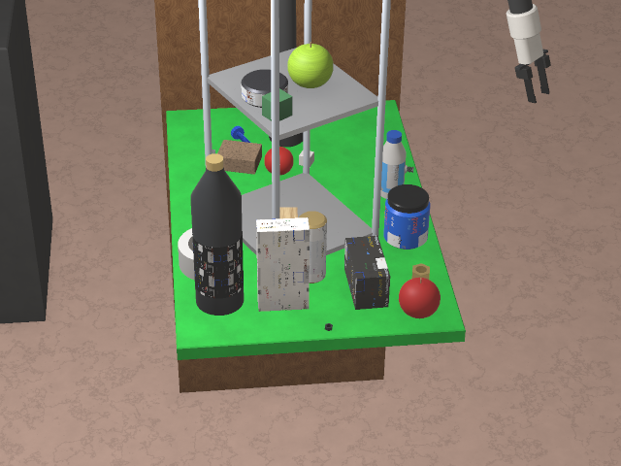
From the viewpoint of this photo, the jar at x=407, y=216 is 2.56 m away.
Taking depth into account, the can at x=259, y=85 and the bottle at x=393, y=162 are 0.39 m apart.
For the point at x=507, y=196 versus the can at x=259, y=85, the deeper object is the point at x=507, y=196.
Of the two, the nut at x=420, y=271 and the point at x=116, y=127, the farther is the point at x=116, y=127.
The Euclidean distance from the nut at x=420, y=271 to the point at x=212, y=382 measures 1.11 m.
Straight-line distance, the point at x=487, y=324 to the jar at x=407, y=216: 1.26 m.
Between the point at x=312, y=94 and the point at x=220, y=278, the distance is 0.38 m.
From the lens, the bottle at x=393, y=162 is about 2.69 m away.
